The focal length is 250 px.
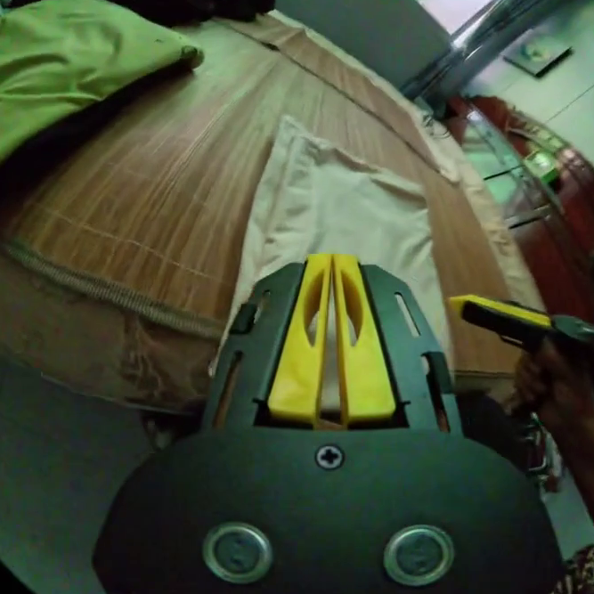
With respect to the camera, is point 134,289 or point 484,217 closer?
point 134,289

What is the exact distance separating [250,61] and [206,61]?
170 millimetres

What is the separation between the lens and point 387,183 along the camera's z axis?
0.53m

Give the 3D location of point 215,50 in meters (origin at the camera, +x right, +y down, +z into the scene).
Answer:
(-0.247, -0.635, 0.448)

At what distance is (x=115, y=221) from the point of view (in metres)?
0.21

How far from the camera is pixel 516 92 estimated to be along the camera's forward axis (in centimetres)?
124.7

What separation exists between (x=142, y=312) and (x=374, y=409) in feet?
0.69

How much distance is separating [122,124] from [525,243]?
1.66 metres

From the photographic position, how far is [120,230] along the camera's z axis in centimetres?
21.5

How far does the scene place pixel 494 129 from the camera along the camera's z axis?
4.283 feet

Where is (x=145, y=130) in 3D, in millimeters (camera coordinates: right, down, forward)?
(-219, -218, 267)

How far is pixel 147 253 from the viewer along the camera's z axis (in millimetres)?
224

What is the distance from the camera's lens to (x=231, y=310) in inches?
9.48

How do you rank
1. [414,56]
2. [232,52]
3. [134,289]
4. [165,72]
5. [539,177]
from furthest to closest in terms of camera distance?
[414,56], [539,177], [232,52], [165,72], [134,289]

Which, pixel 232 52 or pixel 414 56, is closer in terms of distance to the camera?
pixel 232 52

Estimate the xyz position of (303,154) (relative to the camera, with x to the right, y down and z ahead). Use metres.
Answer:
(0.006, -0.255, 0.408)

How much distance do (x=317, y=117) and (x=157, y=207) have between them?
20.31 inches

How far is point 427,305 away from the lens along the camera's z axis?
409mm

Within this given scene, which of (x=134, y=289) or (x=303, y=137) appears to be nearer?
(x=134, y=289)

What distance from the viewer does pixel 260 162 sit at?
1.195ft

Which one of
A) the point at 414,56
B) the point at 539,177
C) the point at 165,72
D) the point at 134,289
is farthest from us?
the point at 414,56

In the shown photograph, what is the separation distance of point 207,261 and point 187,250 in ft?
0.08

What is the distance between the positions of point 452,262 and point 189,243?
62.9 centimetres
